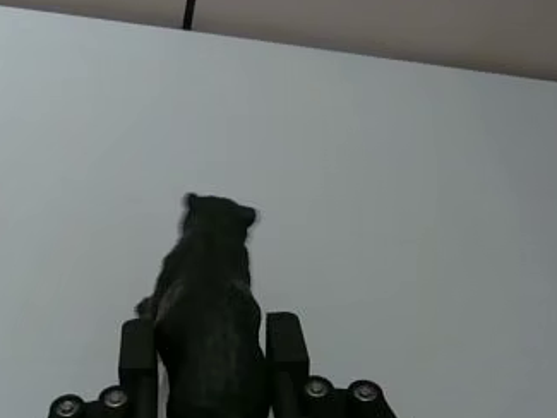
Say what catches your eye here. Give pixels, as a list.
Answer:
- black toy animal [206, 274]

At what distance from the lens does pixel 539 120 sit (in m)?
0.341

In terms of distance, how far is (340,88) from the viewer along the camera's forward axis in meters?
0.322

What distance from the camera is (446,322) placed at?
0.827 ft

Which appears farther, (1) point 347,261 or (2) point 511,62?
(2) point 511,62

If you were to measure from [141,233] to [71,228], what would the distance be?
25 millimetres

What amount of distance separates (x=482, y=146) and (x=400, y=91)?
45mm

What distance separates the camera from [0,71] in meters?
0.276

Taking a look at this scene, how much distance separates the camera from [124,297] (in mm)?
224

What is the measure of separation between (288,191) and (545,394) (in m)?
0.116

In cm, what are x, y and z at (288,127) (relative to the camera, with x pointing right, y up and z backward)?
(0.4, 3.6, -29.7)

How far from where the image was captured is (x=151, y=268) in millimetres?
234

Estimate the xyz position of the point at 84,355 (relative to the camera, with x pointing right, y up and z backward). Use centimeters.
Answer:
(-6.0, -4.6, -20.6)

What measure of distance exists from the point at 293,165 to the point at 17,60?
0.128 metres

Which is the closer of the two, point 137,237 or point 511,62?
point 137,237

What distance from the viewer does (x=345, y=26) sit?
34.4 cm

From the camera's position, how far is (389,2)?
336 mm

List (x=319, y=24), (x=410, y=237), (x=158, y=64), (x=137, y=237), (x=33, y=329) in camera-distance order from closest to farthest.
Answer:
1. (x=33, y=329)
2. (x=137, y=237)
3. (x=410, y=237)
4. (x=158, y=64)
5. (x=319, y=24)
